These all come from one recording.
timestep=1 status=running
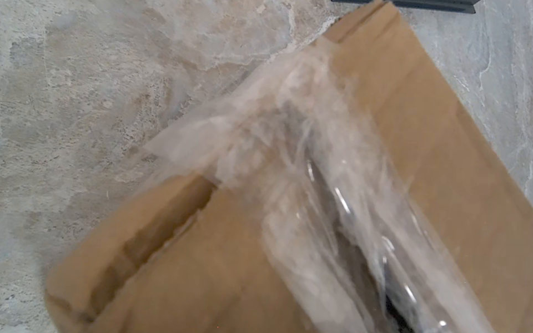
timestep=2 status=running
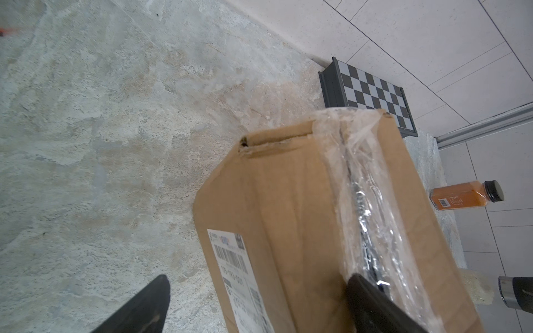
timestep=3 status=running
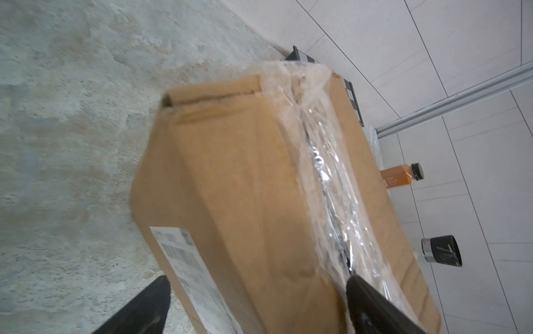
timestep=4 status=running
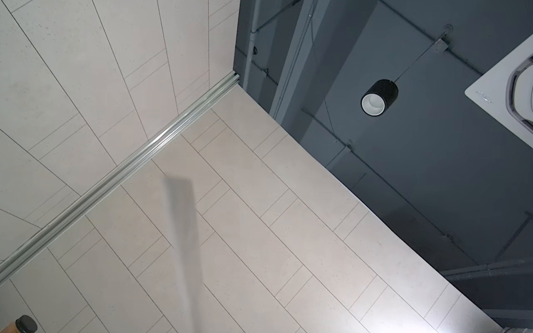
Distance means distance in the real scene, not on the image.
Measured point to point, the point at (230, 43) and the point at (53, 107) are 0.507 meters apart.
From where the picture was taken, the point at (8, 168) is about 0.484 meters away.
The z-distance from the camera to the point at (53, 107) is 0.494 meters.
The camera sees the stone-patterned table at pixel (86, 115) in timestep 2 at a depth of 0.185 meters.
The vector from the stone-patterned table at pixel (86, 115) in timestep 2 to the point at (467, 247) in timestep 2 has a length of 0.856 meters.
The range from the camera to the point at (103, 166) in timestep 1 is 0.213 meters.
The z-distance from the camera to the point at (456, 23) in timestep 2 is 0.337 meters.
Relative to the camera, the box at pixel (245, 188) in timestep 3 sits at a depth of 0.073 meters.
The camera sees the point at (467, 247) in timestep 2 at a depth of 0.513 meters.
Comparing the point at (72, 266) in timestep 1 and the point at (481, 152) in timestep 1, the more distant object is the point at (481, 152) in timestep 1.
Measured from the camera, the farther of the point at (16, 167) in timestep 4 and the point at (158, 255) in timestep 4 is the point at (158, 255) in timestep 4.
